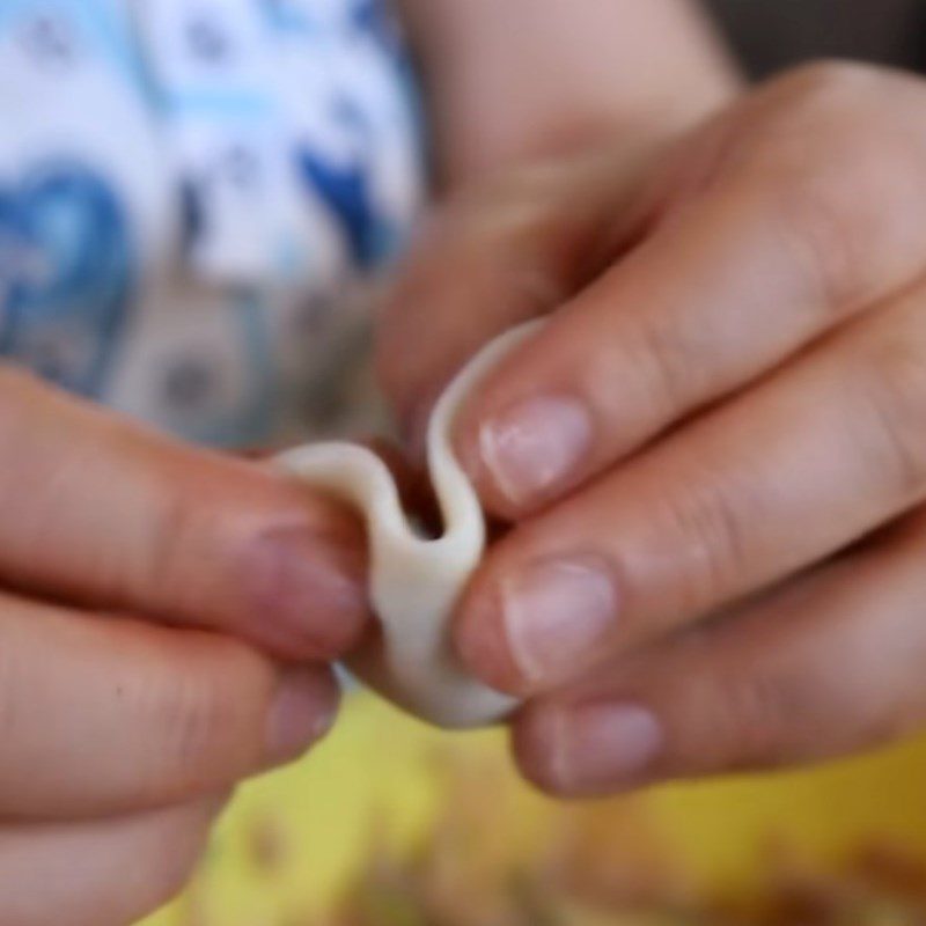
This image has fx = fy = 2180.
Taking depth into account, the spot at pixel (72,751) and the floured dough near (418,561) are 41 mm apart.
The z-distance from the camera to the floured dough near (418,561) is 221 mm.
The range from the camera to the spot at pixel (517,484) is 230 mm.
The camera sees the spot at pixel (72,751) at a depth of 224 mm.
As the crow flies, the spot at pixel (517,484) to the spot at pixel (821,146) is 58 mm.
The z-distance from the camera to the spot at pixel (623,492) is 236 mm.
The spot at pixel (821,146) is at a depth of 253 mm.
